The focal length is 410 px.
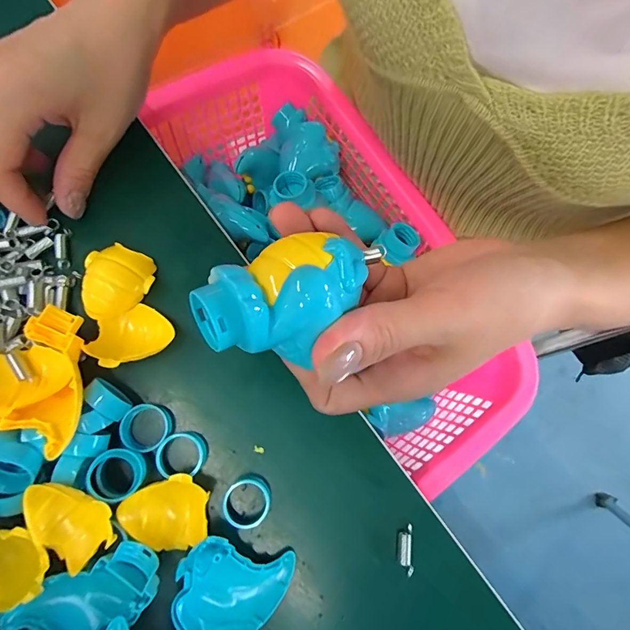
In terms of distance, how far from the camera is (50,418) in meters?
0.203

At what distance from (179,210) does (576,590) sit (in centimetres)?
124.4

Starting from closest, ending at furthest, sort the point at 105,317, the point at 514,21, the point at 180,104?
the point at 514,21 → the point at 105,317 → the point at 180,104

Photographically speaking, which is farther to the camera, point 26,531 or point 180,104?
point 180,104

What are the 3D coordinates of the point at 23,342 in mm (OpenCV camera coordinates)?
(-159, 15, 222)

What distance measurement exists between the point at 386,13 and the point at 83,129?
165mm

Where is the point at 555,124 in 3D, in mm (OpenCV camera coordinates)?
(94, -75, 160)

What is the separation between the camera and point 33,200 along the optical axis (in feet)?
0.737

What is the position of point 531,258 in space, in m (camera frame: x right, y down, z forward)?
(0.090, -0.023, 0.170)

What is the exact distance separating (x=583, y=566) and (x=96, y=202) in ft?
4.211

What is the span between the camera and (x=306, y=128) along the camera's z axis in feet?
1.095

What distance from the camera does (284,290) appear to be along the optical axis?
0.444 feet

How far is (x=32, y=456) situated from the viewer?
19.9 cm

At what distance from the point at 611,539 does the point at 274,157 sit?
122.4 centimetres

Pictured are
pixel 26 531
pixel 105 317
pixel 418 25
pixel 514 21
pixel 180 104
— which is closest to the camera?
pixel 514 21

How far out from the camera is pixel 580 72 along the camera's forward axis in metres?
0.143

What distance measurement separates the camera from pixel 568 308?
0.170 m

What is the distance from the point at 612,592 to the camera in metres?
0.954

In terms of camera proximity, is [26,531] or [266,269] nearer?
[266,269]

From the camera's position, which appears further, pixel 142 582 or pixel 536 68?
pixel 142 582

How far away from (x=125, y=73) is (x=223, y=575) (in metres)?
0.270

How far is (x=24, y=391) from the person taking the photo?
0.219m

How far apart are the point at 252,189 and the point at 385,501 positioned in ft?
0.885
